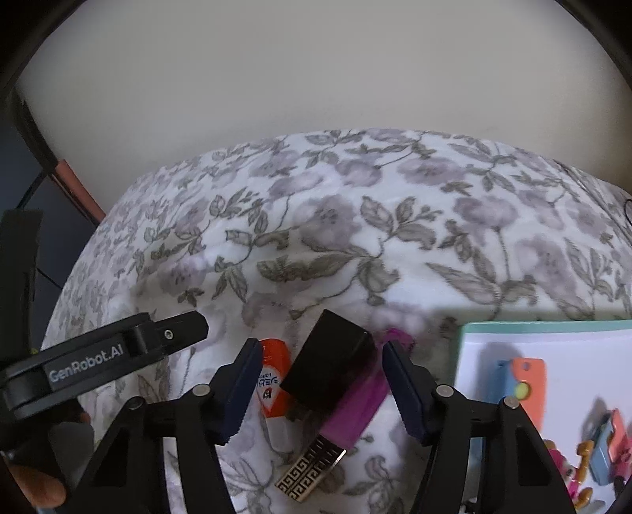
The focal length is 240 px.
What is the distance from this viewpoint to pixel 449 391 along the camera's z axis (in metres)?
0.071

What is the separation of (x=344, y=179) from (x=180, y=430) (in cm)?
26.1

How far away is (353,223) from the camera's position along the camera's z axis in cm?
21.3

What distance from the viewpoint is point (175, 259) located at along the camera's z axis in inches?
10.29

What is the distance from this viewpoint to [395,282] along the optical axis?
164 millimetres

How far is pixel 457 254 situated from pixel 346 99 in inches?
11.46

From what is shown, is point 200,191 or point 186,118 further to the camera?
point 186,118

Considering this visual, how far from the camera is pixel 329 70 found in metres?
0.262

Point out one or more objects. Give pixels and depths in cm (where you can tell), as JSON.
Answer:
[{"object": "beige wall", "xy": [316, 79], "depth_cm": 27.9}, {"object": "teal-rimmed white tray", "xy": [553, 328]}, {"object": "floral blanket", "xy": [356, 222], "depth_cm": 21.3}, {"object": "orange glue stick", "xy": [273, 386], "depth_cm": 13.7}, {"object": "black box", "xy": [330, 362], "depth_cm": 11.9}]

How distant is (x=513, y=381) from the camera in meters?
0.096

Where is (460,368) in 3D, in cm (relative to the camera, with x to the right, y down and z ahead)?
(8.8, 5.6, 12.7)

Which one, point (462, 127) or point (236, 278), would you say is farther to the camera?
point (462, 127)

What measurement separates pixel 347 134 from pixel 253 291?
26.4 cm

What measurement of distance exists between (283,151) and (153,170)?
0.501 meters

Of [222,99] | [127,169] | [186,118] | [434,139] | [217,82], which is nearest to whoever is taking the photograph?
[434,139]

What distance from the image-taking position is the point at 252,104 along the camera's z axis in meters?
0.340

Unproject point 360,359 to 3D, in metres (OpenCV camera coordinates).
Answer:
(0.021, 0.043, 0.123)

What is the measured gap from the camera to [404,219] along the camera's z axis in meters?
0.202
